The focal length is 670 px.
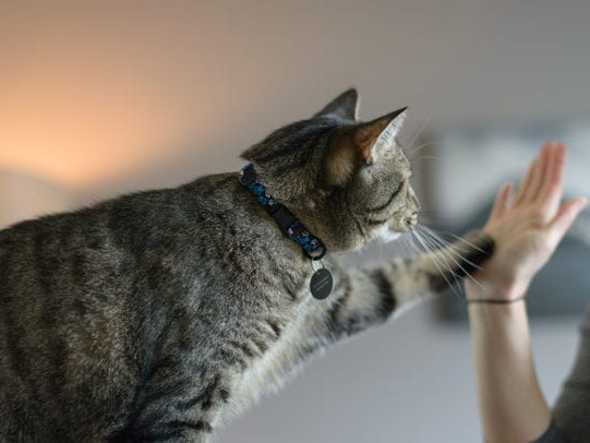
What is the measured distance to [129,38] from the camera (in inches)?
75.9

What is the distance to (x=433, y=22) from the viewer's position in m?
1.97

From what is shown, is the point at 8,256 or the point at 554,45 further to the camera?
the point at 554,45

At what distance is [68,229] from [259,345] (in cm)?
25

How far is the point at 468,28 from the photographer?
1.98 m

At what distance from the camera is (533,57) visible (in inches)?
77.9

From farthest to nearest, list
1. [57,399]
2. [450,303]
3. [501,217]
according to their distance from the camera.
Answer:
[450,303]
[501,217]
[57,399]

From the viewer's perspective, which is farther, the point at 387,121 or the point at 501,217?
the point at 501,217

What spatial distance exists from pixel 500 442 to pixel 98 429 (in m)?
0.60

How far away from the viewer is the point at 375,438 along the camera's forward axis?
1.77 meters

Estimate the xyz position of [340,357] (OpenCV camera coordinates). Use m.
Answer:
(0.13, 0.37, 1.84)

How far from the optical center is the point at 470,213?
1.86 meters

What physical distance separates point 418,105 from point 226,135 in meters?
0.56

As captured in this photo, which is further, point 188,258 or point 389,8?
point 389,8

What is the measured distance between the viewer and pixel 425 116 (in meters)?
1.92

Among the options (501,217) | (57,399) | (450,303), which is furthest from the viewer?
(450,303)

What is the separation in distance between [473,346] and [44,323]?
0.61m

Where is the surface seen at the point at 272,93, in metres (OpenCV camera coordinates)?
(-0.06, -0.36, 1.87)

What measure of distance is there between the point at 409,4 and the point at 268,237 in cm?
145

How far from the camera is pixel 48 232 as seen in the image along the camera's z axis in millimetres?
771

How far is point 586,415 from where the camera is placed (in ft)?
3.15

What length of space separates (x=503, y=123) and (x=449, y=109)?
6.3 inches

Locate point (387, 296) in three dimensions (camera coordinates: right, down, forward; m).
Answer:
(0.12, 0.10, 0.87)
